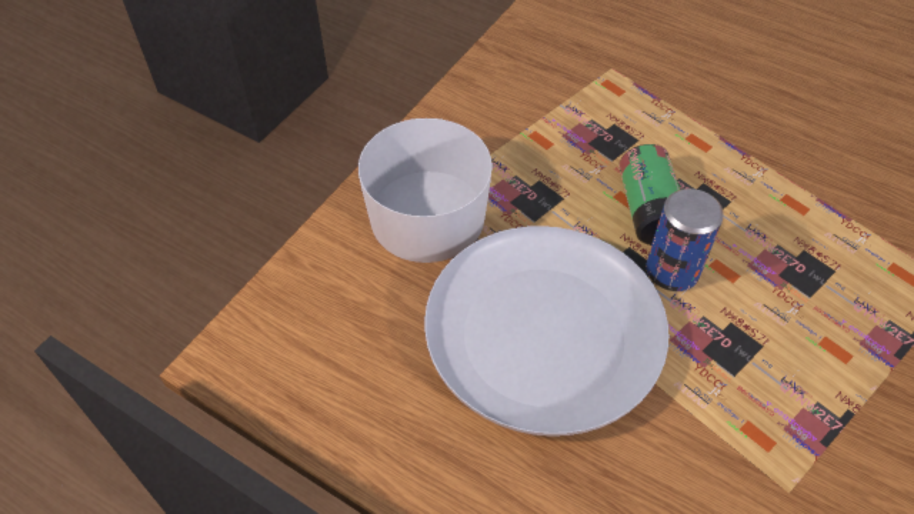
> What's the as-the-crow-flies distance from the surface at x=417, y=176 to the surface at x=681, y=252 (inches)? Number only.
14.5
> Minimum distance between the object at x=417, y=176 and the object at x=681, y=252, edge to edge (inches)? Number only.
8.0
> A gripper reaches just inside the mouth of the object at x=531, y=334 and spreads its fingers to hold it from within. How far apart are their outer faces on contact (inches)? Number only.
10.8
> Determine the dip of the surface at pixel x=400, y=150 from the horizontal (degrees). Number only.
86
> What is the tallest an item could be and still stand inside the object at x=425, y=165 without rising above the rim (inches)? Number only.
3.6
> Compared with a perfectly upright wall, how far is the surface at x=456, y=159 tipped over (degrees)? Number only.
4
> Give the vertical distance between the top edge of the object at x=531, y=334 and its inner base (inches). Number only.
1.2
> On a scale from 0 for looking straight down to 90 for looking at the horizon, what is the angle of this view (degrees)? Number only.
37
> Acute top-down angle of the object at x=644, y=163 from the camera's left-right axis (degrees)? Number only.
86
